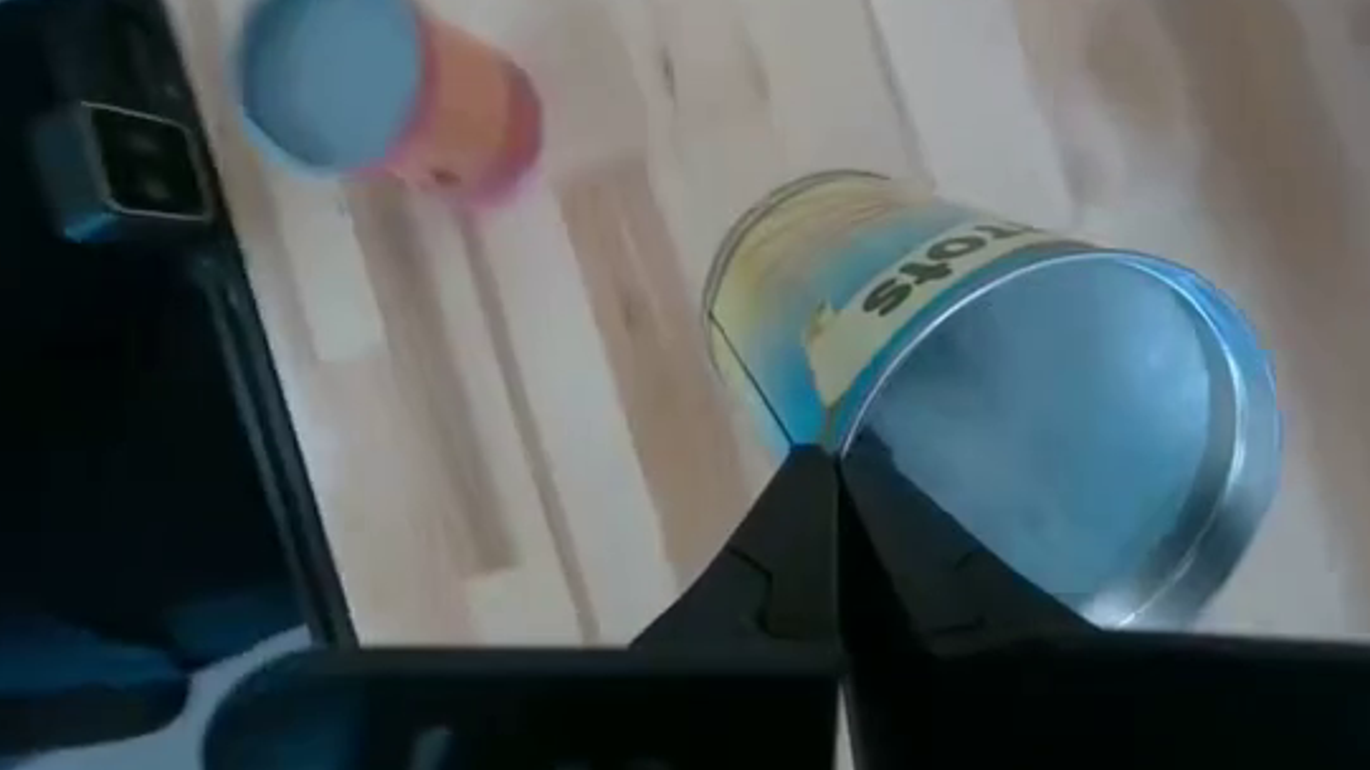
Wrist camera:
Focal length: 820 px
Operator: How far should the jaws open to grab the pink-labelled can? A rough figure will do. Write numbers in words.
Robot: Six centimetres.
